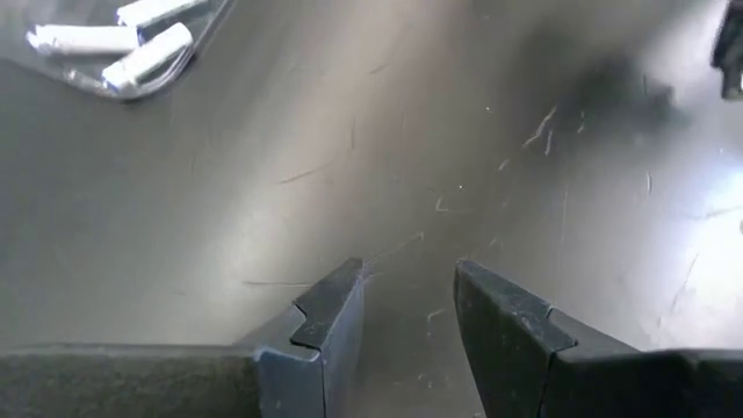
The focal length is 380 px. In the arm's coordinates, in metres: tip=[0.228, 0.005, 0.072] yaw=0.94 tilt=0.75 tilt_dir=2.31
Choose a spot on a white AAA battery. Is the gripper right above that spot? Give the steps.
White AAA battery: pixel (143, 19)
Where the gripper would land: (369, 309)
Offset right in the image ~ -0.119 m
Offset up in the image ~ 0.134 m
Image right, in the arm's axes = (cos(yaw), sin(yaw)) = (cos(0.94), sin(0.94)) = (0.590, 0.808)
Image up, in the arm's axes = (-sin(yaw), cos(yaw)) = (-0.808, 0.590)
Move = offset right * image right + offset up * image up = -0.119 * (0.590, 0.808) + 0.134 * (-0.808, 0.590) = (-0.178, -0.017) m
Goal = tip + move = (0.228, 0.005) + (-0.178, -0.017) = (0.050, -0.012) m
Distance to move = sqrt((-0.178)**2 + (-0.017)**2) = 0.179 m
Lined up (within 0.02 m)? 0.179 >= 0.02, so no
